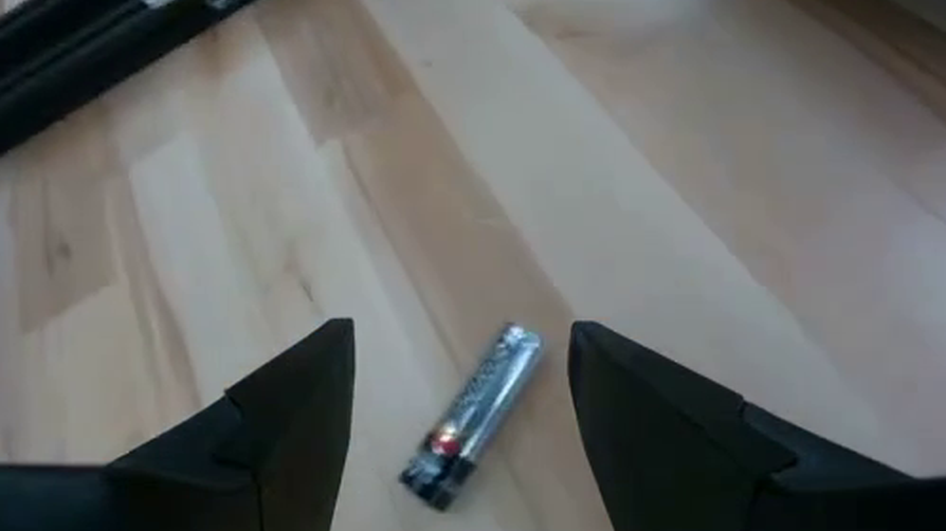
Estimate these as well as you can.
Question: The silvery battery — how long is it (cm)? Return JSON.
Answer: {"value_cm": 5.0}

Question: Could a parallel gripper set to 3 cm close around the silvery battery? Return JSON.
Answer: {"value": true}

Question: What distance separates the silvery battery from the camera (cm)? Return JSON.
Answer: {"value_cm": 15.5}

